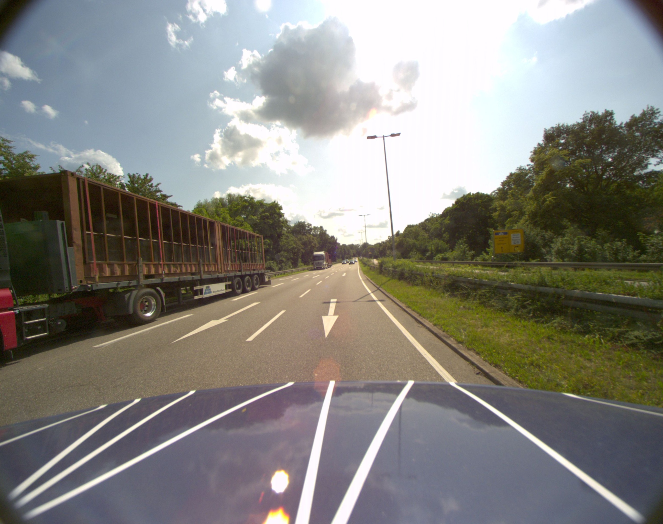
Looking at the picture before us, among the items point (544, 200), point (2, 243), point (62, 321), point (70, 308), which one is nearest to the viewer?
point (2, 243)

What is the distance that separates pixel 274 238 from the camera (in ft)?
135

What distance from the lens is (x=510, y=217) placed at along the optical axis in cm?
4013

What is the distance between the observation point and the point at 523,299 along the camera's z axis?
4988 mm

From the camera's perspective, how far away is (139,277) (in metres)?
6.80

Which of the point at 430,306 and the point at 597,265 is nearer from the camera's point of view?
the point at 430,306

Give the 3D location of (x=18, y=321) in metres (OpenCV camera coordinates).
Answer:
(-5.80, 1.05, 4.29)

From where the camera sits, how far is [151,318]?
23.4ft

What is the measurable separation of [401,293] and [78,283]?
9.69 meters

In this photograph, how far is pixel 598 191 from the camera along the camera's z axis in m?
25.5

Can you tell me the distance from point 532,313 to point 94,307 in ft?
34.6

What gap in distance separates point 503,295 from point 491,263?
20154mm

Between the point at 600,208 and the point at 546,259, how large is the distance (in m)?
9.98

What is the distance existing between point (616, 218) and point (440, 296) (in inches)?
1210

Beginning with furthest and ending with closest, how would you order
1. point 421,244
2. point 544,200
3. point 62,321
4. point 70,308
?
point 421,244
point 544,200
point 70,308
point 62,321

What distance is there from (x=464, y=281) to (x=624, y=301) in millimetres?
3761

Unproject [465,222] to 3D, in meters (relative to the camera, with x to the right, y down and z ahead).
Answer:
(36.37, -11.63, 63.93)

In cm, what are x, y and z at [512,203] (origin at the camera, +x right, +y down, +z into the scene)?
(2566, -870, 3332)

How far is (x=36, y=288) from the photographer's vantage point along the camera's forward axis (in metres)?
4.84

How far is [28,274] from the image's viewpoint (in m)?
4.84

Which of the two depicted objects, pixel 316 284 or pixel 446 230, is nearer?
pixel 316 284

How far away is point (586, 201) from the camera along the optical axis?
24417mm

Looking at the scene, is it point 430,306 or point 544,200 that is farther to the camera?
point 544,200
